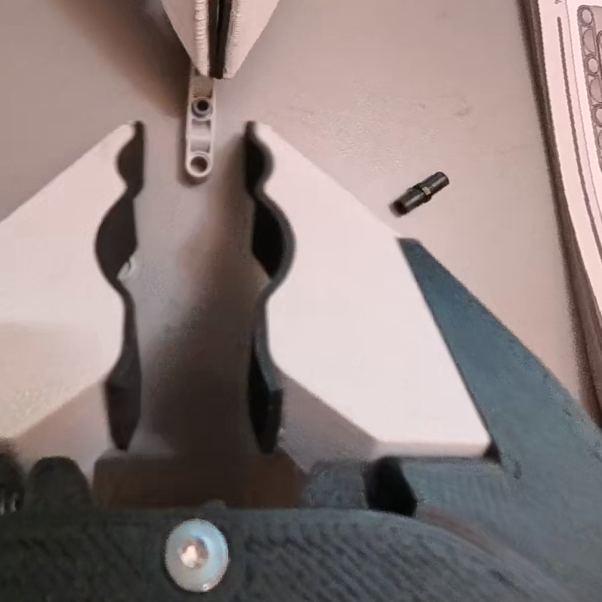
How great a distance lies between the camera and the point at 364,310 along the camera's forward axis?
85 mm

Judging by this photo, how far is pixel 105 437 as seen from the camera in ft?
0.255

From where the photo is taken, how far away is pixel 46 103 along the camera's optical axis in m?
0.137

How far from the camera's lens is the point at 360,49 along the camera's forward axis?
16.1 cm

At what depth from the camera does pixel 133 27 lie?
0.144 m

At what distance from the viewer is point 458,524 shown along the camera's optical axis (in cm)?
6.6

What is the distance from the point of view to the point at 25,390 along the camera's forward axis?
0.220 ft

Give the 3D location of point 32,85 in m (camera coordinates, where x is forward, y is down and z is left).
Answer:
(0.136, -0.061, 0.077)

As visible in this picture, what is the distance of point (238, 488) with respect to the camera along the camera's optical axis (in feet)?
0.477

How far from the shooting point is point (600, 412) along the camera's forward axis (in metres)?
0.169
